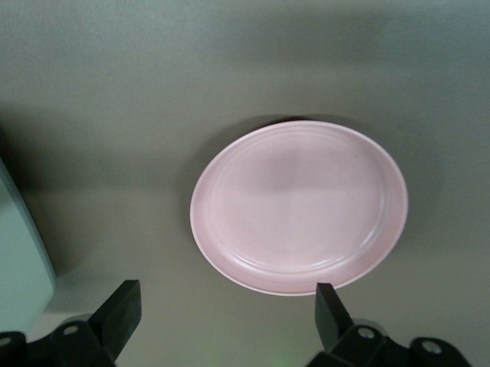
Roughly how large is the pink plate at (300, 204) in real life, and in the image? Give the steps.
Physical span ≈ 20.1 cm
Opposite edges: (191, 207), (406, 207)
Span in pixels = 406 - 191 = 215 px
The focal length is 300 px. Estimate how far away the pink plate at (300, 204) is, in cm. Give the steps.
Depth = focal length · physical span / span in pixels = 300 · 20.1 / 215 = 28.0 cm
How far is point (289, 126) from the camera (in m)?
0.248
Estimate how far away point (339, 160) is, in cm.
27.0
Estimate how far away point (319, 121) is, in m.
0.257
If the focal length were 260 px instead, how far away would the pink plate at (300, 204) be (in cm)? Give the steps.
Depth = focal length · physical span / span in pixels = 260 · 20.1 / 215 = 24.3 cm
